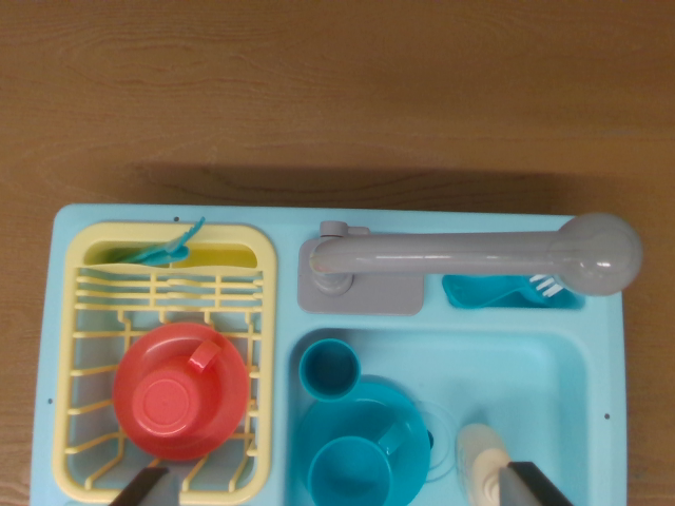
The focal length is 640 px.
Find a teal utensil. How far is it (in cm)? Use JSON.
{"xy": [170, 252], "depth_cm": 41.5}
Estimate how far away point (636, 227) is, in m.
0.55
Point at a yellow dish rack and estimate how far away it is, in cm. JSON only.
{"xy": [94, 317], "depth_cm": 45.8}
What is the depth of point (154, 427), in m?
0.44
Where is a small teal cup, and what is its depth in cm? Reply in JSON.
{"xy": [330, 369], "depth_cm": 48.3}
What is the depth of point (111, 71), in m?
0.56
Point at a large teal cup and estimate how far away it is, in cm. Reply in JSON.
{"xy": [364, 443], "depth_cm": 47.1}
